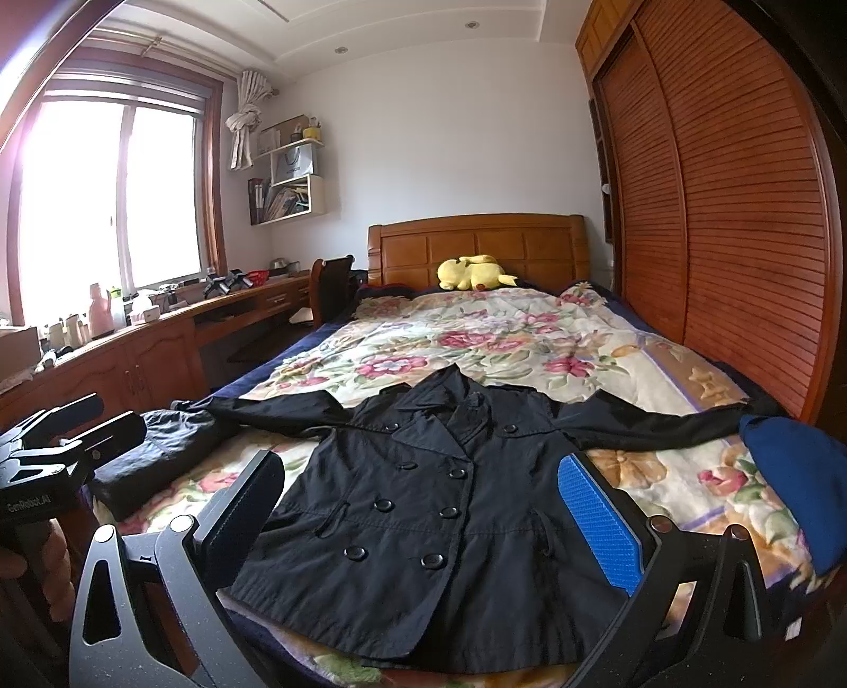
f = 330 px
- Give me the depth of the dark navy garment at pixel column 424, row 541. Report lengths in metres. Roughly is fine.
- I'd say 0.33 metres.
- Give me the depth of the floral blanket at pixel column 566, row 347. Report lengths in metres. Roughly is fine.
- I'd say 0.93 metres.
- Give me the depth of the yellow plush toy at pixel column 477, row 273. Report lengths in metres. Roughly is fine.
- I'd say 1.71 metres.
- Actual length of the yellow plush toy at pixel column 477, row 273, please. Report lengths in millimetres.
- Somewhere around 356 millimetres.
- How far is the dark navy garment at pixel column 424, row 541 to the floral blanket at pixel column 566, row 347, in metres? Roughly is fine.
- Roughly 0.77 metres in a straight line.
